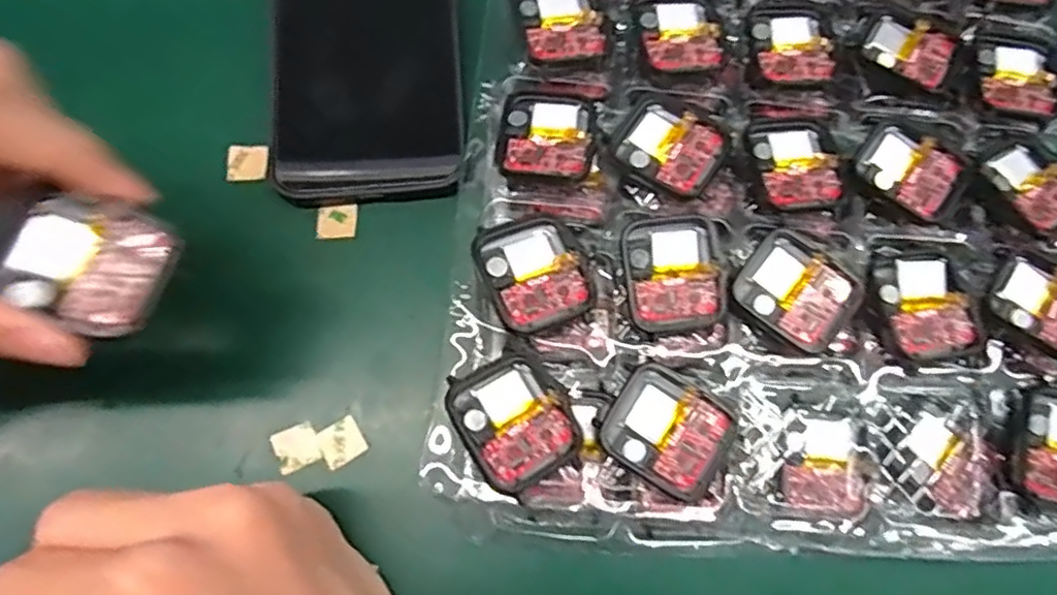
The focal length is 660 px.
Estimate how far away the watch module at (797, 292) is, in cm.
25.3
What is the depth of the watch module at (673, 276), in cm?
25.0
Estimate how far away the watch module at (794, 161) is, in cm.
27.0
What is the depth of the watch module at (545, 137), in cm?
26.3
